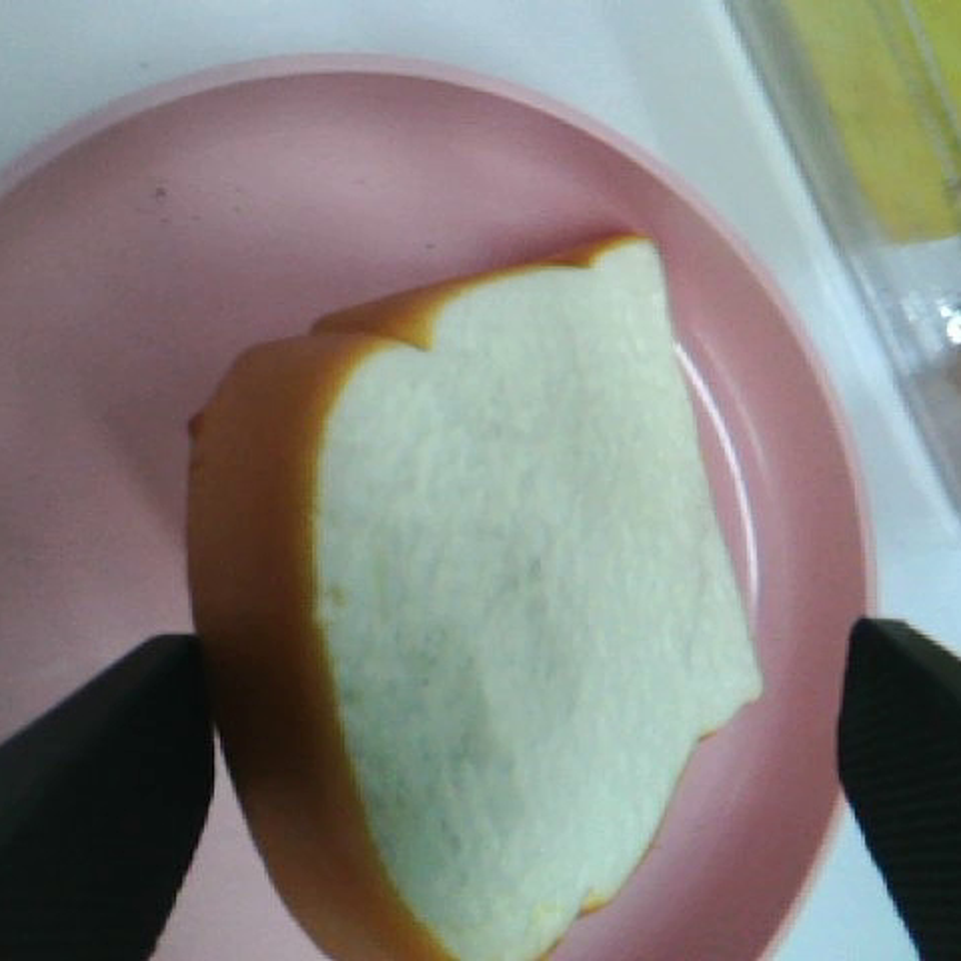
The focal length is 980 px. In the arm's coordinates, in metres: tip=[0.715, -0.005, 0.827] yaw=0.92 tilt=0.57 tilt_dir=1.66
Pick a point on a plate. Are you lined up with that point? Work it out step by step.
Plate: at (229, 205)
Going straight down, the gripper lands at: (324, 594)
Offset right in the image ≈ -0.020 m
Offset up in the image ≈ 0.075 m
Image right, in the arm's axes = (cos(yaw), sin(yaw)) = (cos(0.92), sin(0.92)) = (0.606, 0.796)
Image up, in the arm's axes = (-sin(yaw), cos(yaw)) = (-0.796, 0.606)
Move = offset right · image right + offset up · image up = -0.020 · (0.606, 0.796) + 0.075 · (-0.796, 0.606) = (-0.072, 0.030) m
Target = tip + move = (0.715, -0.005) + (-0.072, 0.030) = (0.643, 0.025) m
Length of the move = √((-0.072)² + 0.030²) = 0.078 m
Lined up (within 0.02 m)? 0.078 ≥ 0.02, so no
